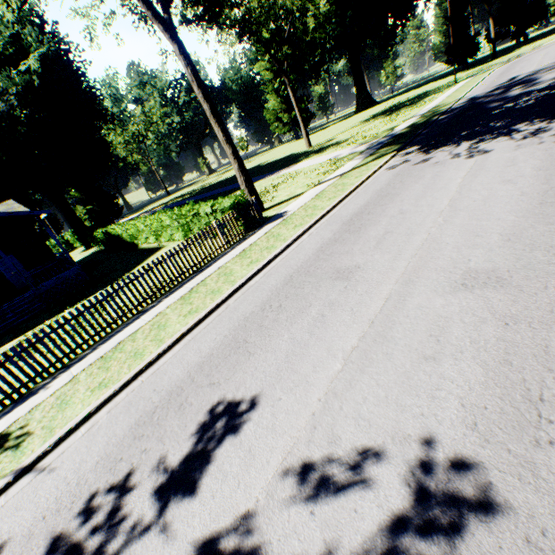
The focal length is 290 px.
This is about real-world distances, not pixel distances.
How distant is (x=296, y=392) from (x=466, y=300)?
3156 mm

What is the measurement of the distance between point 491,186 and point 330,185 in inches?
316

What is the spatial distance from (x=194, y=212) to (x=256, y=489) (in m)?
12.9

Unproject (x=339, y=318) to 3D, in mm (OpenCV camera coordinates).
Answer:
(1196, 796, 5541)

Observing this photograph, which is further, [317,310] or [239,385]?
[317,310]

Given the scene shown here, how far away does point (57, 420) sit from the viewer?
605 cm

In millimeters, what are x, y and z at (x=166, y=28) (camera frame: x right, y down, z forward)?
(-4713, -10608, 12219)

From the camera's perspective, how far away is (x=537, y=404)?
9.97 feet

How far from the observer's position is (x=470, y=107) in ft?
62.7

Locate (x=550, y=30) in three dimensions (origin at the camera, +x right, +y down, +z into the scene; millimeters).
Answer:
(52983, -47798, 55539)

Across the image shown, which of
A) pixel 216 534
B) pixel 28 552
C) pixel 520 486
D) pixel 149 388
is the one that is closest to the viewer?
pixel 520 486

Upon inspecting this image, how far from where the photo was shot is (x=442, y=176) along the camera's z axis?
10.0 metres

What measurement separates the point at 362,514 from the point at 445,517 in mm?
740

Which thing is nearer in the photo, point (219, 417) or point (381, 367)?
point (381, 367)

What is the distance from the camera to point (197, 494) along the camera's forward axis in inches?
143

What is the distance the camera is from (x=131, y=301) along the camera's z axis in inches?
383

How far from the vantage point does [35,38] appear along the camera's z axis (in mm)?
22191

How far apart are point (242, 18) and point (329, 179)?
28.0m

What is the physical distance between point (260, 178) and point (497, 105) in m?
19.8

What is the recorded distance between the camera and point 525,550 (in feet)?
7.31

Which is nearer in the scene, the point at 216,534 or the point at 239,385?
the point at 216,534

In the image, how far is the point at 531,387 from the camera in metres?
3.20

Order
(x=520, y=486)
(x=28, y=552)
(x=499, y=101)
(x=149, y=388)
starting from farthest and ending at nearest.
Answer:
(x=499, y=101), (x=149, y=388), (x=28, y=552), (x=520, y=486)
